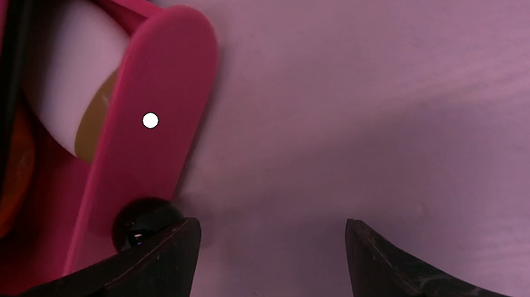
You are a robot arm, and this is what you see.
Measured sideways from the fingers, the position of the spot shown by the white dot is 4.6 centimeters left.
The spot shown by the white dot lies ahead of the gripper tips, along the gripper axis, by 2.4 centimeters.
